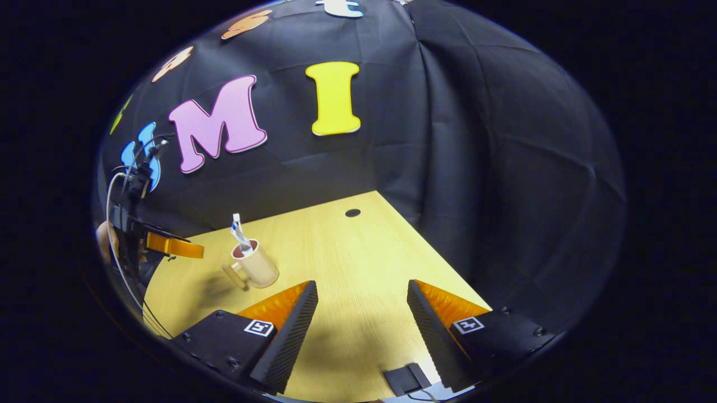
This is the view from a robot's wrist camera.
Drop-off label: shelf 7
- Of the cup at column 259, row 264 and the point at column 220, row 192, which sits deeper in the scene?
- the point at column 220, row 192
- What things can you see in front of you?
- A table, a mug with a toothbrush-like item, colourful letters, dark cloth, and gripper jaws.
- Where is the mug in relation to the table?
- The mug is on top of the wooden table.
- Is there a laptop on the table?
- No, there isn't.
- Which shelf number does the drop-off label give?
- Shelf 7.
